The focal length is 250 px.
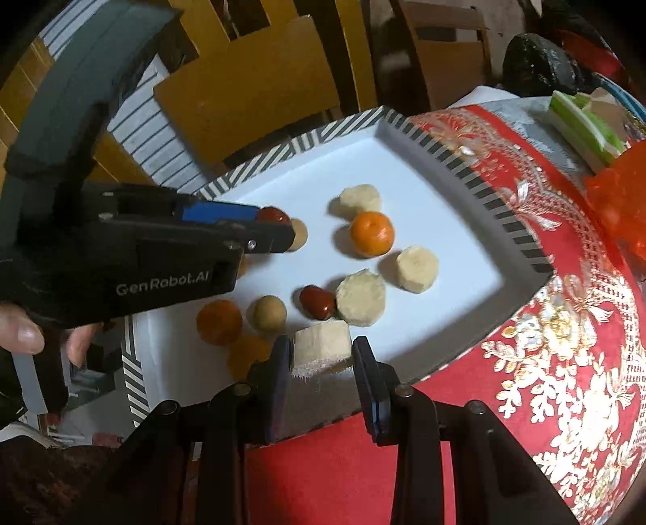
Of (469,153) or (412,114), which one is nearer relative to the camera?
(469,153)

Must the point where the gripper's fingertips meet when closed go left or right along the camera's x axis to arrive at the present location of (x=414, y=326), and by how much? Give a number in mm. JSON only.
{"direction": "right", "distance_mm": 63}

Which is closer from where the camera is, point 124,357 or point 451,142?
point 124,357

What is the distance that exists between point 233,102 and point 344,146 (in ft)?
1.284

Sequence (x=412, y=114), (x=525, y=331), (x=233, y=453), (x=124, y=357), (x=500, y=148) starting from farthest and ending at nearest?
(x=412, y=114), (x=500, y=148), (x=124, y=357), (x=525, y=331), (x=233, y=453)

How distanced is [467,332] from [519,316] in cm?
5.1

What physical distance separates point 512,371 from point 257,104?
0.638 metres

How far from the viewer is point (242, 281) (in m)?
0.201

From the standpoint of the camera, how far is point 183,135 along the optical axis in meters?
0.445

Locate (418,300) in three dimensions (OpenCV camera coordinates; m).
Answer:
(0.069, 0.015, 0.162)

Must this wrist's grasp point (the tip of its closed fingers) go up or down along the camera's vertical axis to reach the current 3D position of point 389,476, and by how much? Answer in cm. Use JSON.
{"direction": "down", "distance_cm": 9.2}

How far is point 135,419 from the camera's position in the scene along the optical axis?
0.445 ft

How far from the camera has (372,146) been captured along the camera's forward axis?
23.3cm

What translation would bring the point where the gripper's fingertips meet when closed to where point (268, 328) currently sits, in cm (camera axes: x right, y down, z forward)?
(-3.5, -0.3, 3.4)

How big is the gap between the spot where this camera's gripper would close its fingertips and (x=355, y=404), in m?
0.051

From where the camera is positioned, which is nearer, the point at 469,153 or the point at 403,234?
the point at 403,234

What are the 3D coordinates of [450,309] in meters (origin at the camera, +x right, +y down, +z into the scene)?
(0.091, 0.021, 0.153)

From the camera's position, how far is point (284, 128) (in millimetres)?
621

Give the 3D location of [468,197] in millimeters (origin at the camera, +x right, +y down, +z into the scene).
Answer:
(123, -67, 169)

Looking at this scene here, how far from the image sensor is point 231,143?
0.509m

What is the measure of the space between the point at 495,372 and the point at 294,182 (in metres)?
0.241

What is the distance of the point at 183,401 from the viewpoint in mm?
169

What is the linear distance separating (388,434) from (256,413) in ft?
0.140

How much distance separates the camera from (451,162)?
17.0 centimetres

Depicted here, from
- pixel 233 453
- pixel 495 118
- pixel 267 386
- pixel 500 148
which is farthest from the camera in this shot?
pixel 495 118

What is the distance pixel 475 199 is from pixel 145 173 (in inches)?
27.93

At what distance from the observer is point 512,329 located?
13.6 centimetres
